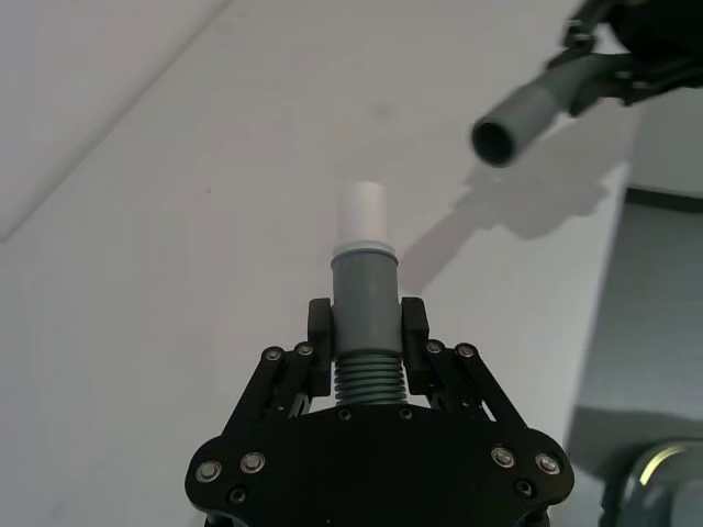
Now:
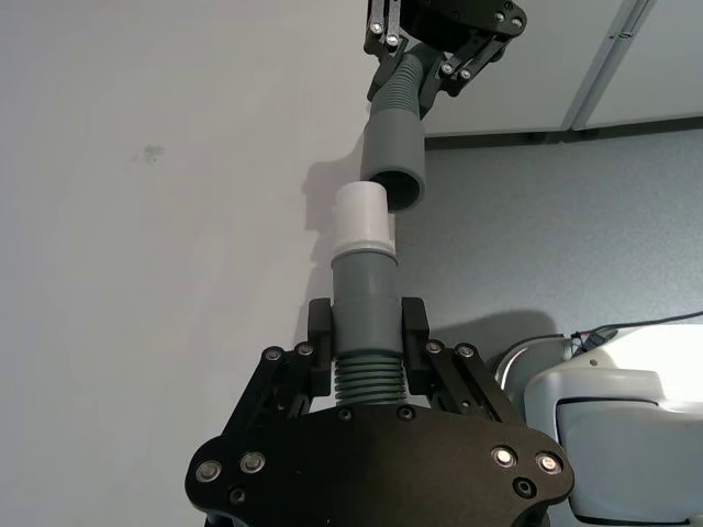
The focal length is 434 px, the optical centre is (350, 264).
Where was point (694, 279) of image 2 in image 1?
out of view
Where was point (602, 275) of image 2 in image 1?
out of view
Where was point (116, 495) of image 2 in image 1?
hidden
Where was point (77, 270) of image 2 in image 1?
[314, 192]
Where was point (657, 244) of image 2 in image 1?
out of view
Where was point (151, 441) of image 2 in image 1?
hidden
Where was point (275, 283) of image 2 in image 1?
[488, 245]
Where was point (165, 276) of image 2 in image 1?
[386, 214]
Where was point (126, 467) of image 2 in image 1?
hidden
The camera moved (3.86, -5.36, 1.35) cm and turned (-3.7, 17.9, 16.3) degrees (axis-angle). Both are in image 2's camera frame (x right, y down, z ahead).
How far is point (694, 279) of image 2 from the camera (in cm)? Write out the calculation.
Match in image 1: out of view, so can't triangulate
Depth by eye ≈ 106.0 cm
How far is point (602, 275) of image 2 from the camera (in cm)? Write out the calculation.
Match in image 1: out of view, so can't triangulate
Depth by eye ≈ 107.2 cm
